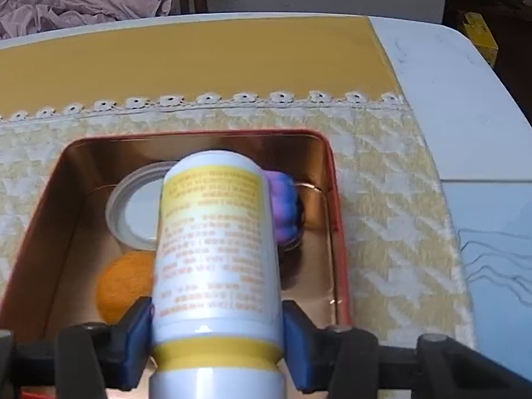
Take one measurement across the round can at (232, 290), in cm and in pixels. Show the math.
Actual size ≈ 3.8 cm
Edge pixels: (153, 290), (280, 290)
Apparent size = 280 − 153 = 127 px
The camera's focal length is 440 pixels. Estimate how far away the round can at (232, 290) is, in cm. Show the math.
Depth = focal length × actual size ÷ apparent size = 440 × 3.8 ÷ 127 = 13.2 cm
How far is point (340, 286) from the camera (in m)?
0.211
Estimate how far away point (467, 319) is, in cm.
24.2
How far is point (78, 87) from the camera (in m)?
0.458
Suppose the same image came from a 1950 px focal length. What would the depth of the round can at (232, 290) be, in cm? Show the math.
Depth = focal length × actual size ÷ apparent size = 1950 × 3.8 ÷ 127 = 58.3 cm
